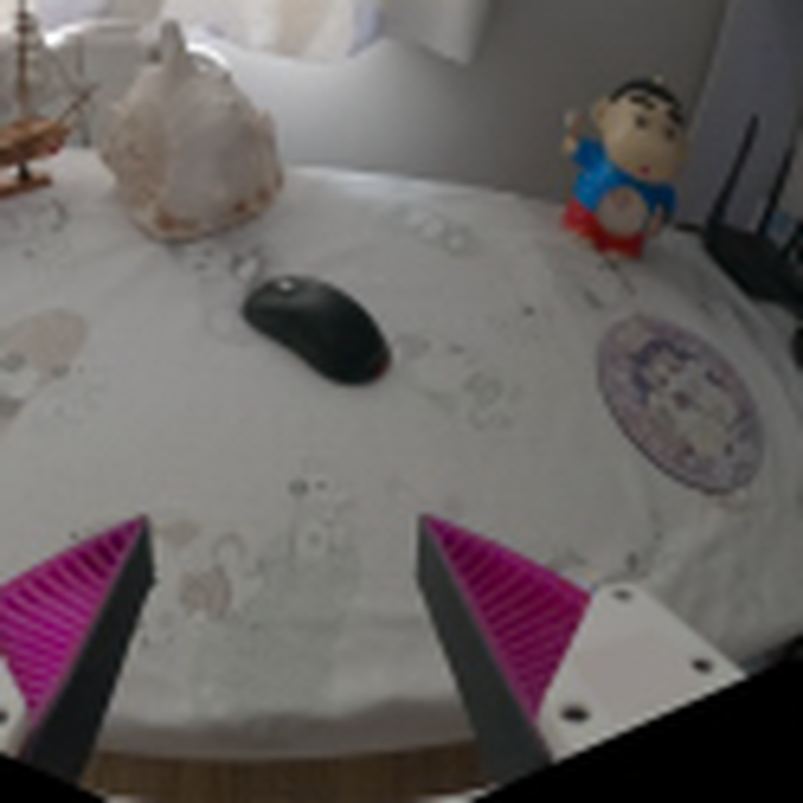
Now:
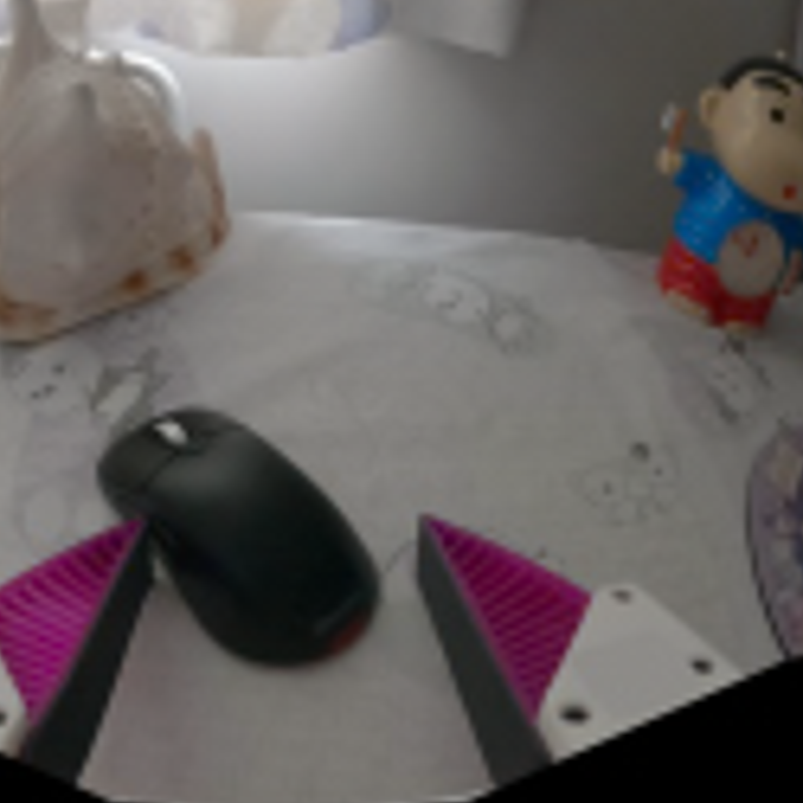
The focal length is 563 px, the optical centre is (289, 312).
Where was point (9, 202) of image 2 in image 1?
[177, 160]
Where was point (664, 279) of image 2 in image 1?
[566, 221]
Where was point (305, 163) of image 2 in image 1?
[318, 128]
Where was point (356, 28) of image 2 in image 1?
[363, 39]
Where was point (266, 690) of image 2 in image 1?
[343, 391]
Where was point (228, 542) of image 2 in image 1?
[327, 318]
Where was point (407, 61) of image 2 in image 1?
[398, 59]
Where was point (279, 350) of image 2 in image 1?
[326, 247]
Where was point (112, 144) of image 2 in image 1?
[240, 131]
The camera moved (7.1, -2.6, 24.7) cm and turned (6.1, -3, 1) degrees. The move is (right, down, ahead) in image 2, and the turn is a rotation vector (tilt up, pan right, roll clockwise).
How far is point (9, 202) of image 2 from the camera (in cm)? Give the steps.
Same point in image 1: (177, 160)
Lens distortion: too large to triangulate
Depth by eye ≈ 27.1 cm
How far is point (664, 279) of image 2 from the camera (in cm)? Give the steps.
Same point in image 1: (566, 221)
Lens distortion: too large to triangulate
Depth by eye ≈ 39.1 cm
